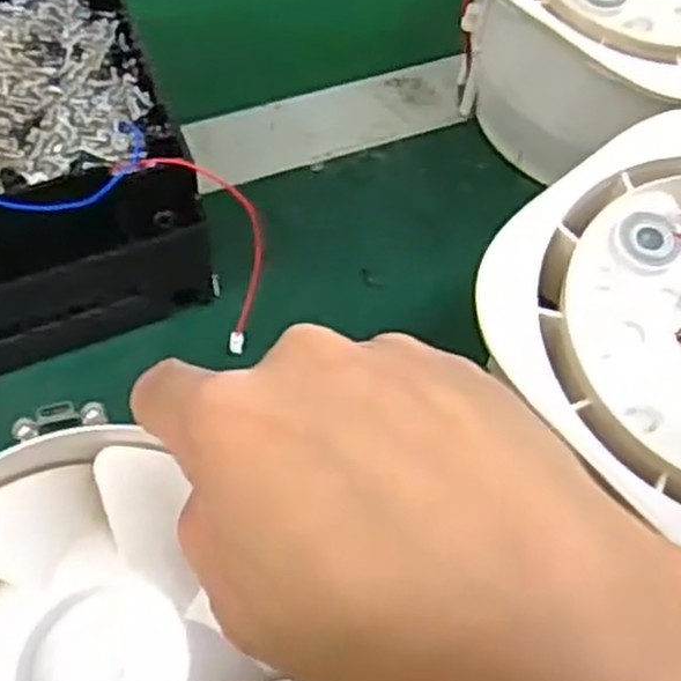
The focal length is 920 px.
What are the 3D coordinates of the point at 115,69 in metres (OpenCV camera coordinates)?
(-0.087, -0.104, 0.347)

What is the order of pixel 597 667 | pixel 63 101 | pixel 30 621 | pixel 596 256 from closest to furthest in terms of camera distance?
pixel 597 667, pixel 30 621, pixel 596 256, pixel 63 101

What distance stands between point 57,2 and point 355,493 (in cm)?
28.1

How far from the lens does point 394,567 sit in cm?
16.5

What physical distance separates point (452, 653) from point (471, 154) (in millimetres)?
289

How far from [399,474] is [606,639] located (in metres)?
0.044

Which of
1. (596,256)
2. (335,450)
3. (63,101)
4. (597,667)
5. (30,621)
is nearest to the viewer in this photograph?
(597,667)

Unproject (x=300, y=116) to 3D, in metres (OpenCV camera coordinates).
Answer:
(-0.019, -0.104, 0.420)

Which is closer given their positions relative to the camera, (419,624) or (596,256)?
(419,624)

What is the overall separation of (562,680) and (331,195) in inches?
10.90

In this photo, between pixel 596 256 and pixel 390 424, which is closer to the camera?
pixel 390 424

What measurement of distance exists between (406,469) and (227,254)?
22.9cm

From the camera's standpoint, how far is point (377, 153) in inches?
16.23

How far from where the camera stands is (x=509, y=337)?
0.265 metres

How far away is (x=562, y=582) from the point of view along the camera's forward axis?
15.9cm

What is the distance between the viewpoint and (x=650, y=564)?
16.7 cm

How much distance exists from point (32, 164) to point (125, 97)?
45 mm

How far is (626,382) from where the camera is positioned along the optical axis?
266 mm

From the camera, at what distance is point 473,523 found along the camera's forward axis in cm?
16.5

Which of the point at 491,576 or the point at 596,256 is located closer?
the point at 491,576

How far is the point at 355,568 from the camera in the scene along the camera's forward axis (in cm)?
16.7

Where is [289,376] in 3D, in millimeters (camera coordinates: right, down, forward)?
(-10, 7, 190)

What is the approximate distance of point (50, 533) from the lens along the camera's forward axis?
0.260 meters
